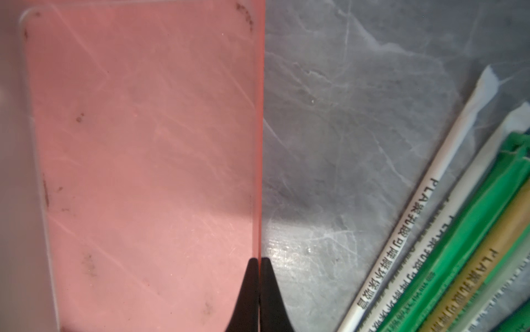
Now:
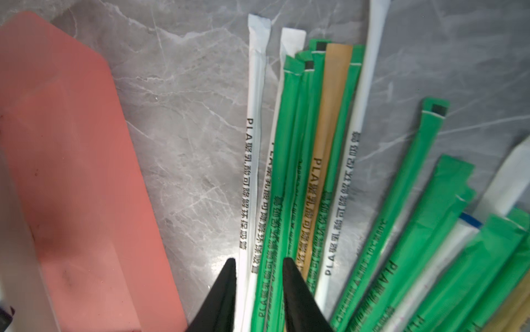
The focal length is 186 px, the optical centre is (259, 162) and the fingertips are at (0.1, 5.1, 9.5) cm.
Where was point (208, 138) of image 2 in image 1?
[362, 175]
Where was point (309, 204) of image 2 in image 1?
[464, 291]
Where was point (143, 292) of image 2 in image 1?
out of view
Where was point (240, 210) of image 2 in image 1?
[369, 266]
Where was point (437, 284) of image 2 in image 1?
out of view
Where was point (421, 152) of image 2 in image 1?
out of view
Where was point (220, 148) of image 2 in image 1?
[373, 192]
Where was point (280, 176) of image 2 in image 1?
[445, 254]
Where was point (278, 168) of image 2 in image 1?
[449, 245]
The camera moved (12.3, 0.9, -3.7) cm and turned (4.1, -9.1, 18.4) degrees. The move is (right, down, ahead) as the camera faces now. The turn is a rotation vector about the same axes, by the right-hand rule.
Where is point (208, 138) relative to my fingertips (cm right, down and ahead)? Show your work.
Same point in image 1: (362, 175)
Lens distortion: small
With the camera's turn undone = (362, 175) rotated by (-4.1, 9.1, -18.4) degrees = (405, 148)
Disparity in x = 405 - 208 = 197 px
Pixels from centre = 405 - 259 = 146 px
Depth = (focal length * move right - pixels from centre * move ahead) / disparity = (186 * 12.3 - 146 * (-3.7)) / 197 = (2287.8 - (-540.2)) / 197 = 2828 / 197 = 14.4 cm
Right of the camera = (x - centre x) * depth / focal length = (208 - 259) * 14.4 / 186 = -3.9 cm
Down from the camera = (y - centre y) * depth / focal length = (138 - 162) * 14.4 / 186 = -1.9 cm
From the fingertips = (right, down, depth) - fingertips = (-3.9, -1.9, 14.4) - (0.1, 5.1, 9.5) = (-4.0, -7.0, 4.9) cm
Between the fingers? no
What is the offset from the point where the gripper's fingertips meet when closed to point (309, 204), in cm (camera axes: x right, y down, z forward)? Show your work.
Same point in image 1: (464, 291)
Lens distortion: small
With the camera's turn undone = (464, 291) rotated by (-4.1, 9.1, -18.4) degrees = (605, 247)
Disparity in x = 605 - 309 = 296 px
Pixels from centre = 605 - 259 = 346 px
Depth = (focal length * move right - pixels from centre * move ahead) / disparity = (186 * 12.3 - 346 * (-3.7)) / 296 = (2287.8 - (-1280.2)) / 296 = 3568 / 296 = 12.1 cm
Right of the camera: about 3.2 cm
Down from the camera: about 2.5 cm
From the fingertips = (right, down, depth) - fingertips = (3.2, 2.5, 12.1) - (0.1, 5.1, 9.5) = (3.1, -2.6, 2.6) cm
Between the fingers? no
